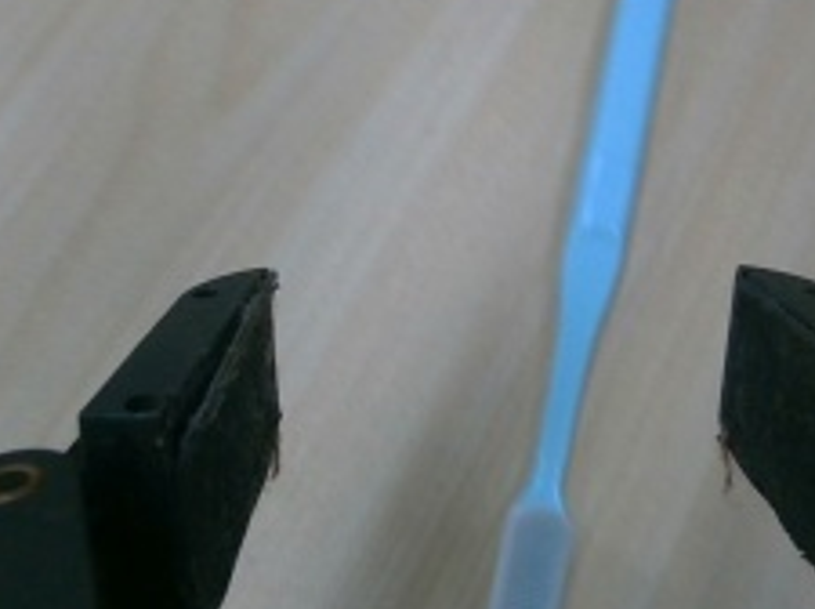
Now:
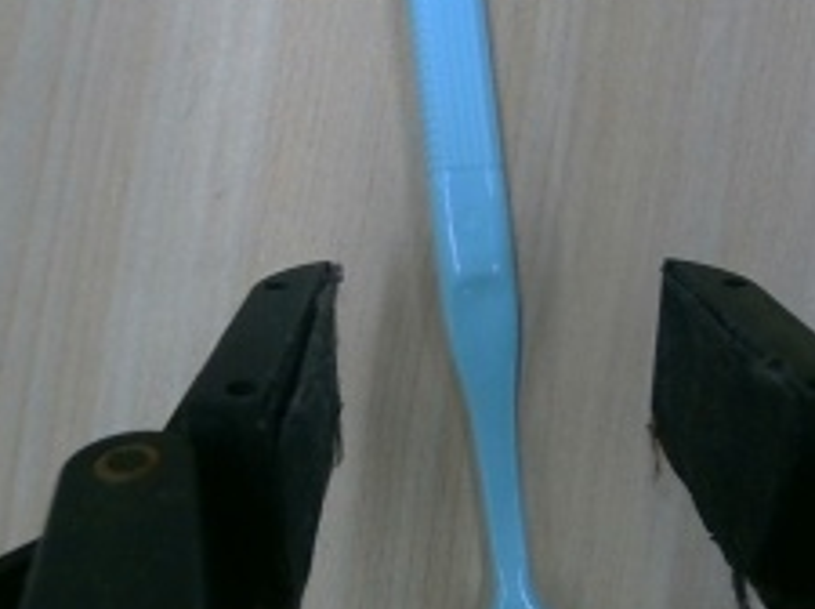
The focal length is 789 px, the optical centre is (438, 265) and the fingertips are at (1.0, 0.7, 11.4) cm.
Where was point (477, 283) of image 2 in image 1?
[598, 234]
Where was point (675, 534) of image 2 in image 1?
[698, 497]
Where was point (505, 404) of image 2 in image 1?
[588, 330]
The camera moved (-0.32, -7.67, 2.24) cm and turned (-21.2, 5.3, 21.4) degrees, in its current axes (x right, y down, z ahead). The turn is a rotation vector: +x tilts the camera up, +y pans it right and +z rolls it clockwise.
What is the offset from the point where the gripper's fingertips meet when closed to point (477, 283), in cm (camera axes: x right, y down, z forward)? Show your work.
Match in image 1: (598, 234)
Lens distortion: small
Without the rotation = (598, 234) rotated by (21.2, -5.3, -21.4) degrees = (454, -118)
Shift in y = -118 - 283 = -401 px
Pixels from centre = -118 - 265 = -383 px
Depth = (focal length · move down - pixels from centre · move ahead) / shift = (789 · (-7.67) - (-383) · 2.24) / (-401) = (-6051.63 - (-857.92)) / (-401) = -5193.71 / (-401) = 13.0 cm
Right of the camera = (x - centre x) · depth / focal length = (477 - 438) · 13.0 / 789 = 0.6 cm
Down from the camera = (y - centre y) · depth / focal length = (283 - 265) · 13.0 / 789 = 0.3 cm
Offset = (right, down, depth) - fingertips = (0.6, 0.3, 13.0) - (1.0, 0.7, 11.4) = (-0.4, -0.4, 1.6) cm
Is that point where the fingertips would close? no
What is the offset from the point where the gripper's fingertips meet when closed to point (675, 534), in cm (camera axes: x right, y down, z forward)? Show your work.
Match in image 1: (698, 497)
Lens distortion: small
Without the rotation = (698, 497) rotated by (21.2, -5.3, -21.4) degrees = (627, 111)
Shift in y = 111 - 534 = -423 px
Pixels from centre = 111 - 265 = -154 px
Depth = (focal length · move down - pixels from centre · move ahead) / shift = (789 · (-7.67) - (-154) · 2.24) / (-423) = (-6051.63 - (-344.96)) / (-423) = -5706.67 / (-423) = 13.5 cm
Right of the camera = (x - centre x) · depth / focal length = (675 - 438) · 13.5 / 789 = 4.1 cm
Down from the camera = (y - centre y) · depth / focal length = (534 - 265) · 13.5 / 789 = 4.6 cm
Offset = (right, down, depth) - fingertips = (4.1, 4.6, 13.5) - (1.0, 0.7, 11.4) = (3.1, 3.9, 2.1) cm
Is that point where the fingertips would close? no
